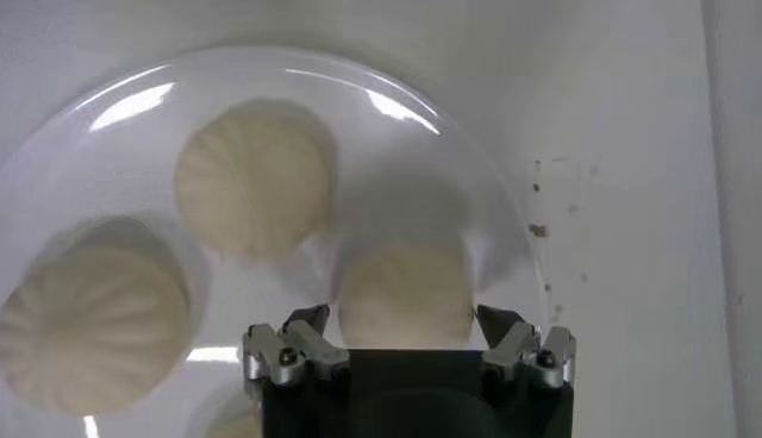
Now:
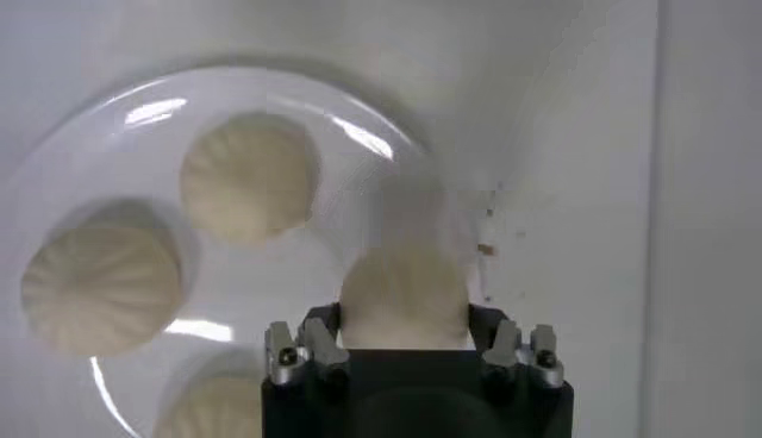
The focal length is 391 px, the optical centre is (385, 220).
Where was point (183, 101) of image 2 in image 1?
[170, 94]
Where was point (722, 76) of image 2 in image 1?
out of view
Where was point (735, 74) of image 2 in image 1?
out of view
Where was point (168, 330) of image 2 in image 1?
[182, 370]
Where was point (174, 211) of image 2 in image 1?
[173, 225]
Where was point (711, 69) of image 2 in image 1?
out of view
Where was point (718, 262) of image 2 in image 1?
out of view
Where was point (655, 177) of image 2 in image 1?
out of view
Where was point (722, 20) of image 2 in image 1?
out of view
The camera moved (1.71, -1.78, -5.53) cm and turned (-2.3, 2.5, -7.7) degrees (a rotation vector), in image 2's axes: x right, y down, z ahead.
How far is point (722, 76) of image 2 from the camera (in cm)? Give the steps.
Same point in image 1: out of view, so can't triangulate
Depth by eye ≈ 40.0 cm
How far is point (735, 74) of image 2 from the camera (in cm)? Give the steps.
Same point in image 1: out of view, so can't triangulate
Depth by eye ≈ 40.4 cm
